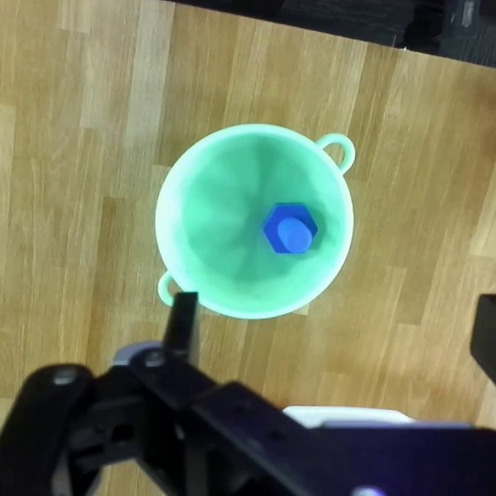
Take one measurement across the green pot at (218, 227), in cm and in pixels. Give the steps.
Real size: about 15.7 cm
Opposite edges: (155, 219), (352, 223)
Apparent size = sqrt((352 - 155)^2 + (223 - 219)^2) = 197 px
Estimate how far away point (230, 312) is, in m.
0.426
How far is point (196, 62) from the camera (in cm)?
42.3
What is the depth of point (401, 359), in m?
0.484
